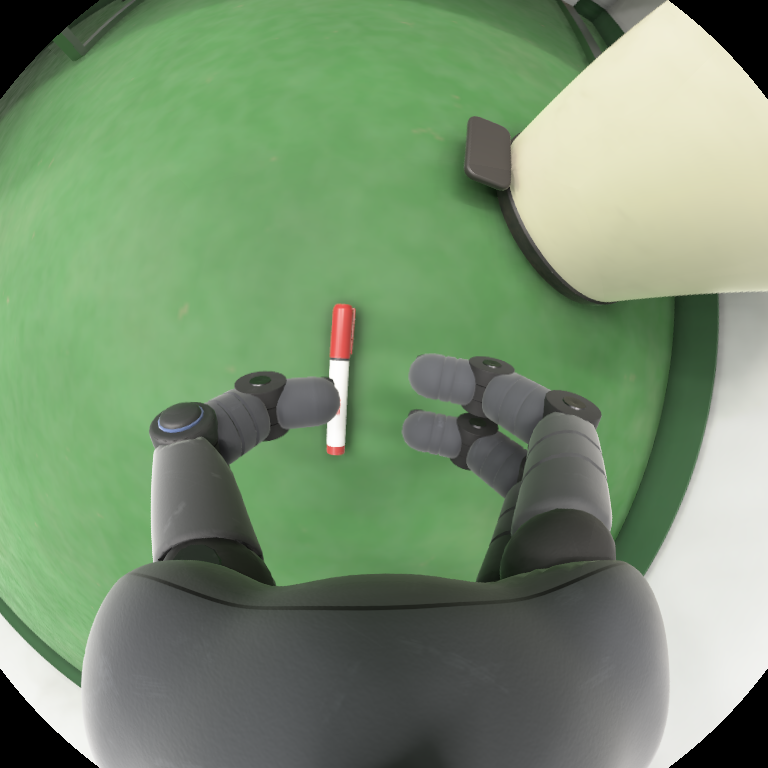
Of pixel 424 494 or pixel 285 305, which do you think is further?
pixel 424 494

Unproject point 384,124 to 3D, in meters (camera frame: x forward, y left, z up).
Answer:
(0.231, -0.001, 0.292)

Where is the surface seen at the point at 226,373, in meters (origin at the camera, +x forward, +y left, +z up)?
(0.249, 0.152, 0.010)

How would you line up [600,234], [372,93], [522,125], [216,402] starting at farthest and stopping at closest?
[522,125]
[372,93]
[600,234]
[216,402]

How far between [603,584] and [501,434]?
0.102 m

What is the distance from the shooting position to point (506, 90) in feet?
0.775

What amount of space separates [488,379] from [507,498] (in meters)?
0.048

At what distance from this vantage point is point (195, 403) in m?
0.094

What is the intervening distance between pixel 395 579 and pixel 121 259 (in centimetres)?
39.2

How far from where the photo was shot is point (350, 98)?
0.220 meters

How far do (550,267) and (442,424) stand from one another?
0.236m

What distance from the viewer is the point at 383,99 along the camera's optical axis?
0.225 metres

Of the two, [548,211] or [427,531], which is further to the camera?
[427,531]

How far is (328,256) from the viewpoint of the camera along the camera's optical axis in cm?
24.7

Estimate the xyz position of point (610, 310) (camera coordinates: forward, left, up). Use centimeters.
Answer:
(29.7, -30.7, 10.0)

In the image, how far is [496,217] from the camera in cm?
26.2

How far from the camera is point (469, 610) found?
0.025 m

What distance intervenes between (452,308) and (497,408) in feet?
0.604

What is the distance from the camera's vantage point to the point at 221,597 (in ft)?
0.091

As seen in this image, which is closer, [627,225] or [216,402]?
[216,402]

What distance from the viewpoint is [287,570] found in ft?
0.935

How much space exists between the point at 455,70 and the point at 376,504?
1.929 ft

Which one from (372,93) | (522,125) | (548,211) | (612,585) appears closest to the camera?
(612,585)
